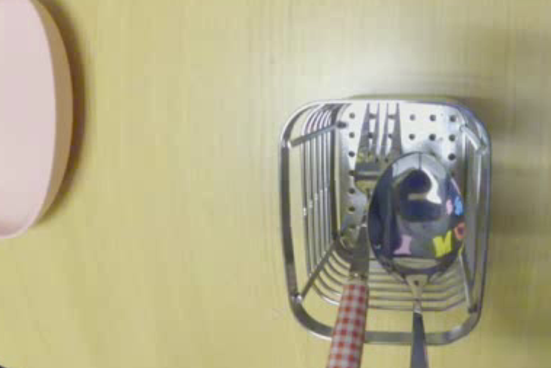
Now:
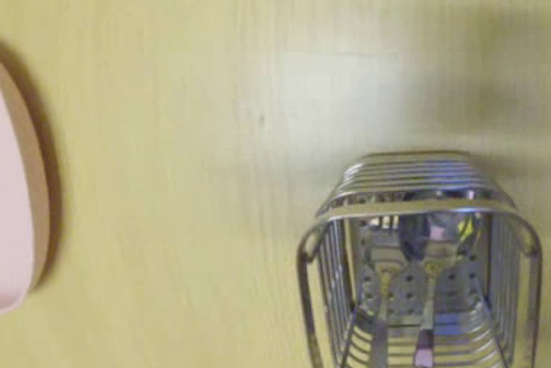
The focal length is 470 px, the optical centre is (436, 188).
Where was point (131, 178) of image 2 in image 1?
[150, 121]
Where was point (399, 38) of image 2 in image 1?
[398, 6]
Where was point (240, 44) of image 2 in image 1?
[260, 6]
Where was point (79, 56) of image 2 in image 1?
[115, 12]
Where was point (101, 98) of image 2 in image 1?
[131, 49]
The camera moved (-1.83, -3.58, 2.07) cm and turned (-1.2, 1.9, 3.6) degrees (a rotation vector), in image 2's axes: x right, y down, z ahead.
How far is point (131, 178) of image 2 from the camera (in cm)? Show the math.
In image 1: (150, 121)
Lens distortion: too large to triangulate
Depth ≈ 22.5 cm
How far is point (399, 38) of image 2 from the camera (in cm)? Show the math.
In image 1: (398, 6)
Lens distortion: too large to triangulate
Depth ≈ 22.1 cm
